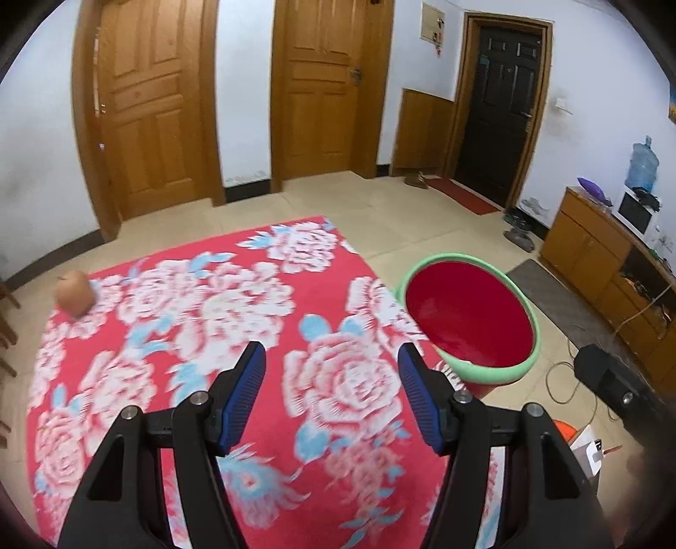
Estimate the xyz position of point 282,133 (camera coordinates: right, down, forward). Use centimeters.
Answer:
(-36.8, -104.0, 161.7)

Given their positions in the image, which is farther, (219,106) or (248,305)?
(219,106)

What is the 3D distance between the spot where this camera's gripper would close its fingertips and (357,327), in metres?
0.161

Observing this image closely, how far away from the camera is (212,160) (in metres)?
1.469

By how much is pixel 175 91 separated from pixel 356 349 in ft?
6.391

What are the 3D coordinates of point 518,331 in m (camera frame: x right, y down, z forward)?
(0.311, 0.089, 0.354)

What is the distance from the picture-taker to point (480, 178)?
226.8 cm

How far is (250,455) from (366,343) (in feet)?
0.535

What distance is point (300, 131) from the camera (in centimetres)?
186.3

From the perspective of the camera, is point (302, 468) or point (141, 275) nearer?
point (302, 468)

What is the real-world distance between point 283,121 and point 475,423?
2139 millimetres

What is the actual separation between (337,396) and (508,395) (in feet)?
2.936

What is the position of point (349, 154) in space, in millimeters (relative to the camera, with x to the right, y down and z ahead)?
(137, -1170, 2244)

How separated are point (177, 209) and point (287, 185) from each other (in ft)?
2.989

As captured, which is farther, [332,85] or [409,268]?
[332,85]

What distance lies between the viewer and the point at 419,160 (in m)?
2.346

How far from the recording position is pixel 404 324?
294mm

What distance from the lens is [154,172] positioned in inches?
57.09

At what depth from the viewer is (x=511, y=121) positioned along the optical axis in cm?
168.6

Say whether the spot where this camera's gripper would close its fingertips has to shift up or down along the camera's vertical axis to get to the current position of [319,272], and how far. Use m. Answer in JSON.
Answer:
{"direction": "up", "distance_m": 0.044}

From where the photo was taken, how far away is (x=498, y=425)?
61 millimetres

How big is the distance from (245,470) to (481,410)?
0.192 meters

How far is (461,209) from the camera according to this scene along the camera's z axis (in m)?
1.945

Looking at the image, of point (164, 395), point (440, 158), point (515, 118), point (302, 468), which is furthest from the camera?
point (440, 158)

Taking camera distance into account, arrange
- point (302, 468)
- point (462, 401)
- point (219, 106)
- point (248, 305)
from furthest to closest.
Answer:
point (219, 106) > point (248, 305) > point (302, 468) > point (462, 401)

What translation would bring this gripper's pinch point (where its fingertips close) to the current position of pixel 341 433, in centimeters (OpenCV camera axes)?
(0.6, 9.9, 6.6)

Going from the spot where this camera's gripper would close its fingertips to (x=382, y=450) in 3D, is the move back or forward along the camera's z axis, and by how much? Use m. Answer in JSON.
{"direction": "forward", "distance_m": 0.054}
